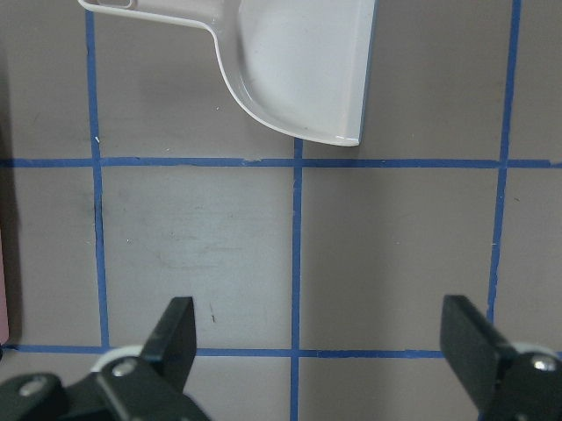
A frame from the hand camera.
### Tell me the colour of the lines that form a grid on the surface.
The grid lines are blue.

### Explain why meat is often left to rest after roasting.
Resting lets the juices settle back through the meat, so less runs out when it is carved.

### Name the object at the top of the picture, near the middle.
It looks like a pale dustpan with its handle pointing to the left.

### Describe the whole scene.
A pale, empty dustpan lies on a grey surface marked with a grid of blue lines. Two black gripper fingers reach in from the bottom corners, and a sliver of something pink shows at the left edge.

### Camera-to-empty dustpan at column 308, row 70 range in cm? Round it. Return JSON.
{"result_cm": 46}

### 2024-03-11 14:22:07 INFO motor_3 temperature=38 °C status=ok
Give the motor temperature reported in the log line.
38 °C

